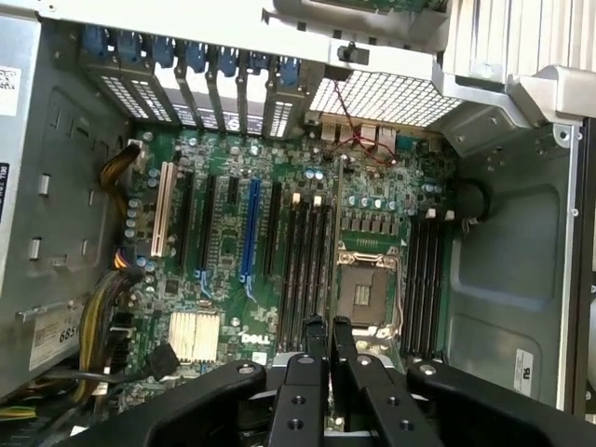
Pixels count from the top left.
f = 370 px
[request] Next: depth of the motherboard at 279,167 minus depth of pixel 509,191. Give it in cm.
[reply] roughly 5.8 cm
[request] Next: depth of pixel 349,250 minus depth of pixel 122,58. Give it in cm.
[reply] roughly 12.9 cm
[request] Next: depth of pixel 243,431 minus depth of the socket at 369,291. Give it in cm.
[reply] roughly -26.7 cm
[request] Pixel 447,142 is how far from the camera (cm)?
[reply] roughly 36.7 cm
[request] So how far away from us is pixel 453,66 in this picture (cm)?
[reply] roughly 40.8 cm
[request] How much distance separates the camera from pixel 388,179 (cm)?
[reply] roughly 37.5 cm
